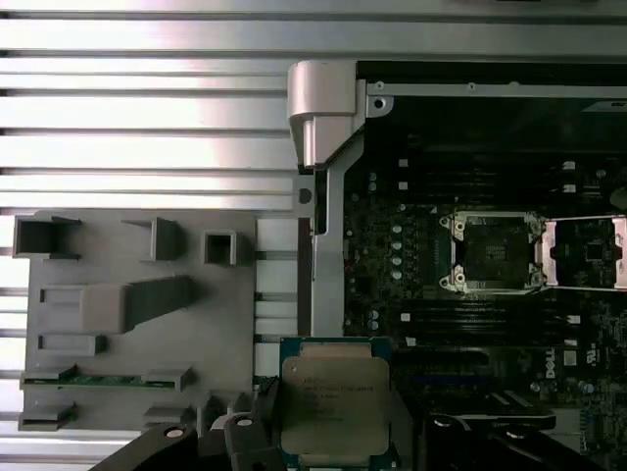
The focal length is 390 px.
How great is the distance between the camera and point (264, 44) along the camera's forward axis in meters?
0.39

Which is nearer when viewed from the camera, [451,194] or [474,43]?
[451,194]

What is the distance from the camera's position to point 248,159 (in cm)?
38.1

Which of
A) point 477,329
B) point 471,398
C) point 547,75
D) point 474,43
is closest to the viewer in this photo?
point 547,75

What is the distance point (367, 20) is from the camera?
0.39 meters

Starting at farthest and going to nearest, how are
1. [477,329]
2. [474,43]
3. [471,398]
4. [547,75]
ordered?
1. [474,43]
2. [477,329]
3. [471,398]
4. [547,75]

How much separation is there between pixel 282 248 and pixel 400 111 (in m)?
0.18

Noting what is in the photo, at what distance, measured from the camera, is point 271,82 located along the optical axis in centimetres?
38.4

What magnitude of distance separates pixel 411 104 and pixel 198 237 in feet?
0.77

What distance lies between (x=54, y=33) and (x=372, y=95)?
368mm

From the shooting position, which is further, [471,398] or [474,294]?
[474,294]

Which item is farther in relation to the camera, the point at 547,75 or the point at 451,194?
the point at 451,194

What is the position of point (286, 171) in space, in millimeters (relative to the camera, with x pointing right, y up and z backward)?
(-24, 67, -380)

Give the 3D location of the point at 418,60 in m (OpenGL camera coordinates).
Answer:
(0.107, 0.178, -0.384)

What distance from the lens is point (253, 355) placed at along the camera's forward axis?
36.8 centimetres

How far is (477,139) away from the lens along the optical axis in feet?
1.06

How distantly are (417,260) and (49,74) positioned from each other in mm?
407

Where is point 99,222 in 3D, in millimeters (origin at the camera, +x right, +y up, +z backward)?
(-206, 17, -374)

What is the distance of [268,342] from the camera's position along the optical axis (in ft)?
1.22

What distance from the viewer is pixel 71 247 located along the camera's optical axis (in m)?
0.37

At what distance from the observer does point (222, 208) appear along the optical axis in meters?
0.38

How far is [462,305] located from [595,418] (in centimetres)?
15.6

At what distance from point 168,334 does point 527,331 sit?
1.084 feet
